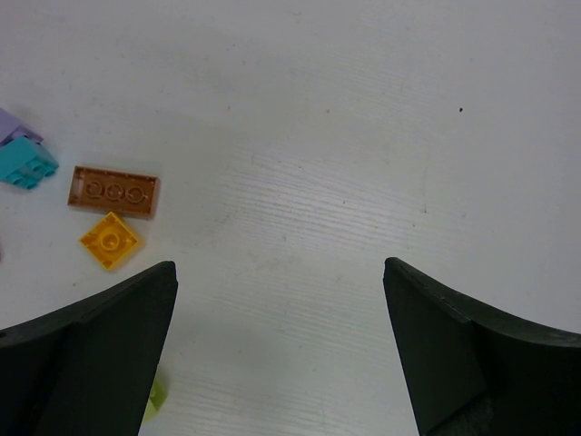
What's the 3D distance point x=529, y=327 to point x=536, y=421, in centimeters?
around 2.2 cm
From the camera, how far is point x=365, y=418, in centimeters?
around 29.2 cm
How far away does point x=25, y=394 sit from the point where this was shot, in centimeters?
around 6.6 cm
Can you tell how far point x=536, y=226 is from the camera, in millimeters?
around 333 mm
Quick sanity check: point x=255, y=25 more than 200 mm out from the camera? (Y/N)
Y
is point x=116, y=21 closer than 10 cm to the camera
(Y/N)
N
